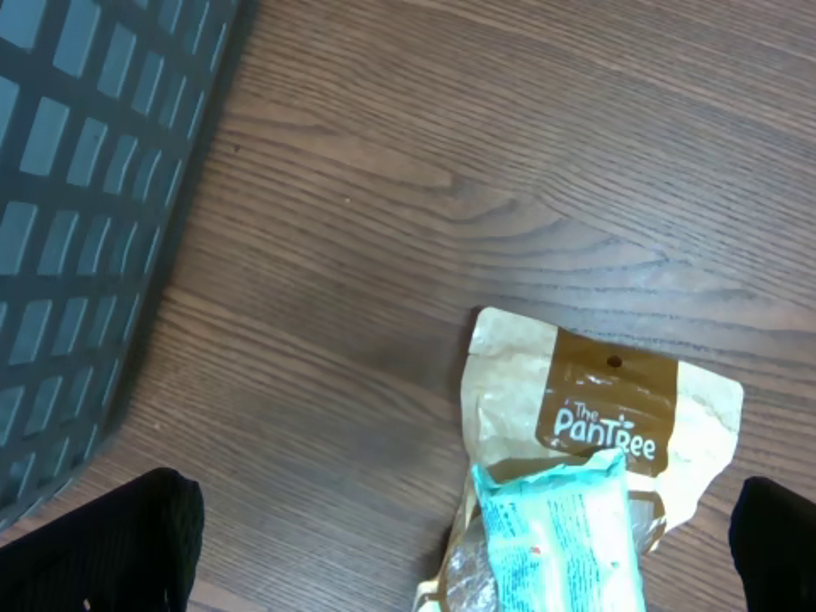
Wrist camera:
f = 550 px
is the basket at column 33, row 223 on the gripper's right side no
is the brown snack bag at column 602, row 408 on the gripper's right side yes
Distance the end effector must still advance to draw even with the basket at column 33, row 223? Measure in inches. about 4.1 inches
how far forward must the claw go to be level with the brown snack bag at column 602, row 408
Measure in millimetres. about 161 millimetres
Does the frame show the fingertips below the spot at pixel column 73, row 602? no
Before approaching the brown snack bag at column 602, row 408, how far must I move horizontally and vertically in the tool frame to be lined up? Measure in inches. 2.9 inches to the right, then 3.9 inches down
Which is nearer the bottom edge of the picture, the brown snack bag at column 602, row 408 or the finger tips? the finger tips
